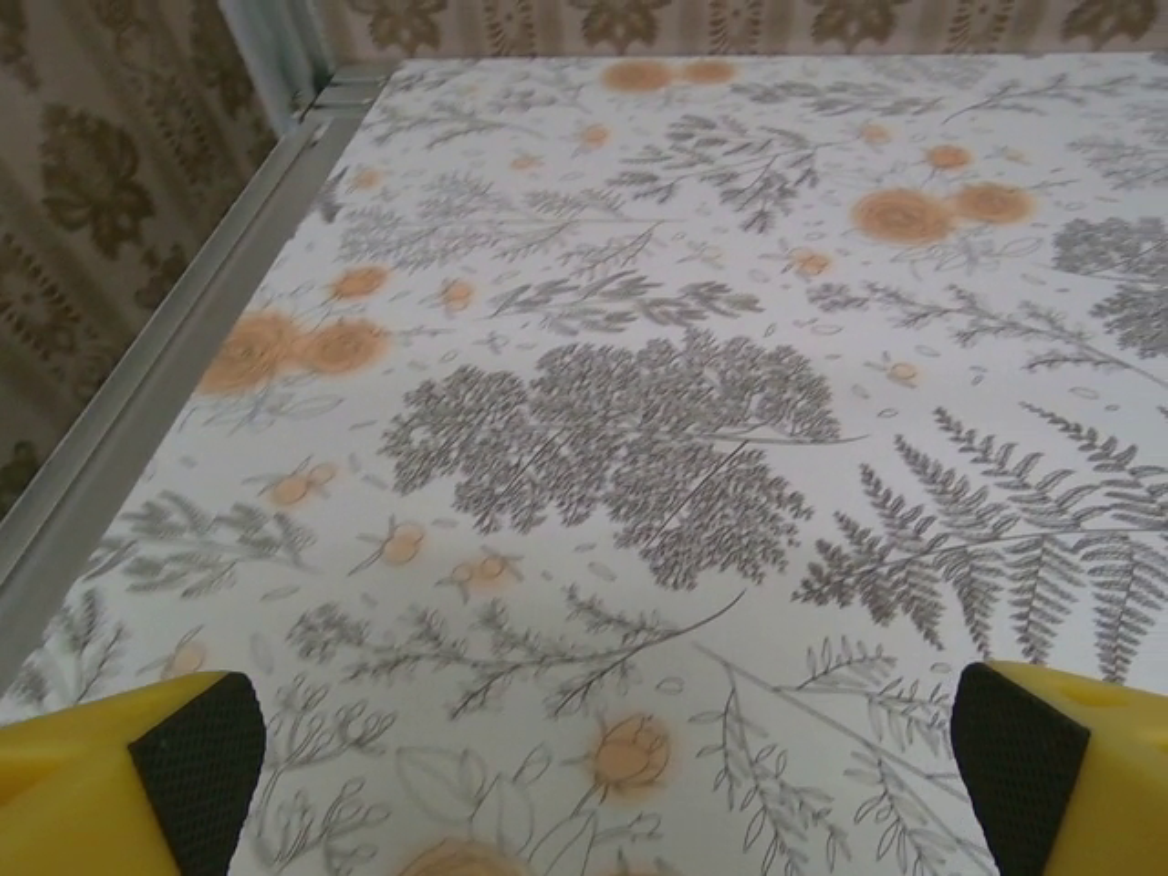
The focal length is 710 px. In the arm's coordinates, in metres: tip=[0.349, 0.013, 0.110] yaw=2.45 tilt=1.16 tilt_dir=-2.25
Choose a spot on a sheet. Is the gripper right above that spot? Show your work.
Sheet: at (667, 409)
Spot straight below the gripper: (626, 851)
Gap right in the image ≈ 0.020 m
Gap up in the image ≈ 0.136 m
Image right, in the arm's axes = (cos(yaw), sin(yaw)) = (cos(2.45), sin(2.45)) = (-0.770, 0.638)
Image up, in the arm's axes = (-sin(yaw), cos(yaw)) = (-0.638, -0.770)
Move = gap right · image right + gap up · image up = 0.020 · (-0.770, 0.638) + 0.136 · (-0.638, -0.770) = (-0.102, -0.092) m
Goal = tip + move = (0.349, 0.013) + (-0.102, -0.092) = (0.247, -0.079) m
Distance to move = √((-0.102)² + (-0.092)²) = 0.137 m
Lined up (within 0.02 m)? 0.137 ≥ 0.02, so no
